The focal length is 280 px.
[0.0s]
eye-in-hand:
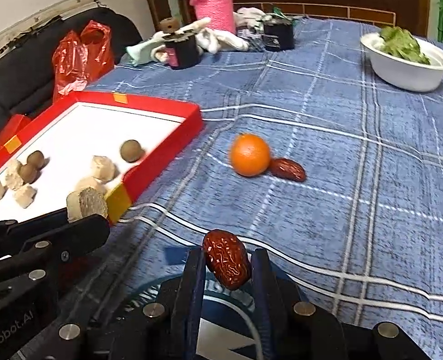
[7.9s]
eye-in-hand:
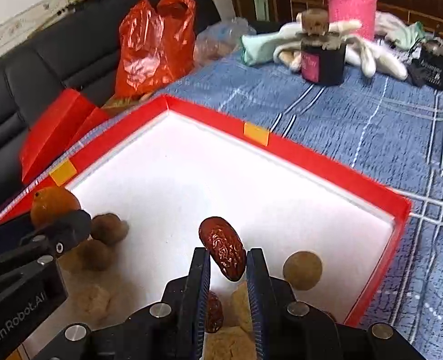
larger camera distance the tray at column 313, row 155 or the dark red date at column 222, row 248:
The tray.
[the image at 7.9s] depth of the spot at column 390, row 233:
16.7 cm.
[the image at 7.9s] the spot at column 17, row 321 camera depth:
6.3 cm.
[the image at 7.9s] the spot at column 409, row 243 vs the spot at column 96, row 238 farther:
The spot at column 96, row 238.
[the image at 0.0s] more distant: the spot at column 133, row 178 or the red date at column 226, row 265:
The spot at column 133, row 178.
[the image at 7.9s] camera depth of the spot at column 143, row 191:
23.0 cm.
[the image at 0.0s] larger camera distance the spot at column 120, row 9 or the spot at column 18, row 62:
The spot at column 120, row 9.
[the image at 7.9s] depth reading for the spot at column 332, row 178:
19.5 cm.
